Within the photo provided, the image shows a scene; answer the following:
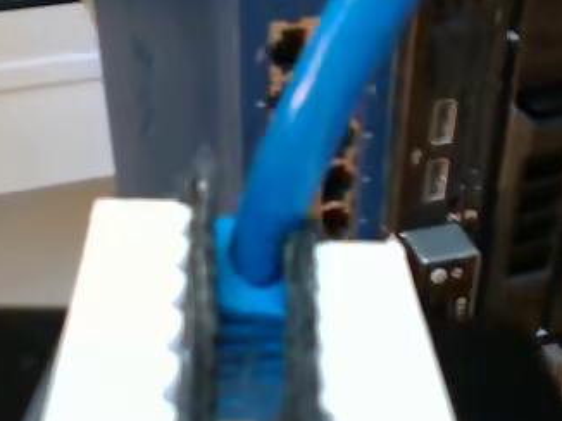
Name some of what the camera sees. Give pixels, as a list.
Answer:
- cable [361, 52]

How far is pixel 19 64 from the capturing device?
2898mm

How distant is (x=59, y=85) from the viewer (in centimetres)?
296.7

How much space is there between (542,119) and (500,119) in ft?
0.04

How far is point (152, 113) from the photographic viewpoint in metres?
0.39

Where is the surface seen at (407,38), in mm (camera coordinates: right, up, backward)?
(33, 44, -276)

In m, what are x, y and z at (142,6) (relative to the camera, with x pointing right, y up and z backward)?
(-0.048, 0.070, -0.368)

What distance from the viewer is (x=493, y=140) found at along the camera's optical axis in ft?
0.98

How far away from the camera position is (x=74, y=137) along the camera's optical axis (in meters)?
3.04

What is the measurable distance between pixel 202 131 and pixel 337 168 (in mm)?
45

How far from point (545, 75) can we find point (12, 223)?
8.971 ft

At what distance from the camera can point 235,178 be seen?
0.29 meters

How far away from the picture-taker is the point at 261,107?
10.97 inches

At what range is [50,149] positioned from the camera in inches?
118.84
